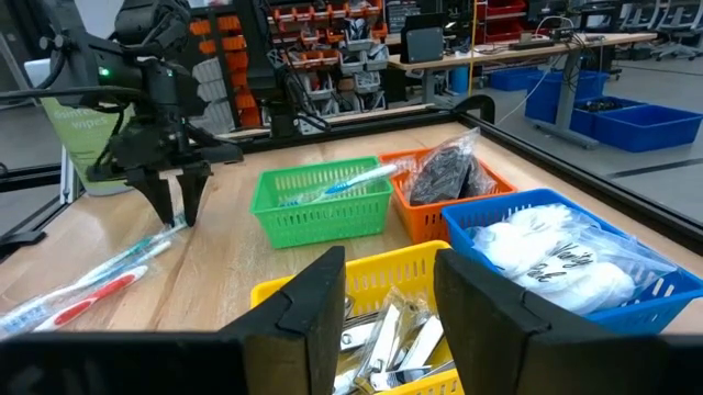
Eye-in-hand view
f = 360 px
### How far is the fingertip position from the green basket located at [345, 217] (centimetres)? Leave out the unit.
28.0

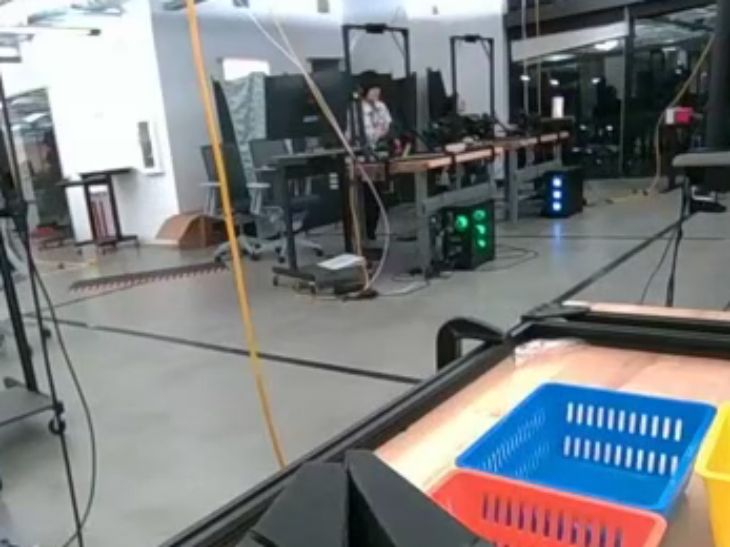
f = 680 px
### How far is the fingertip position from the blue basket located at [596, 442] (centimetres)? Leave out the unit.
44.0

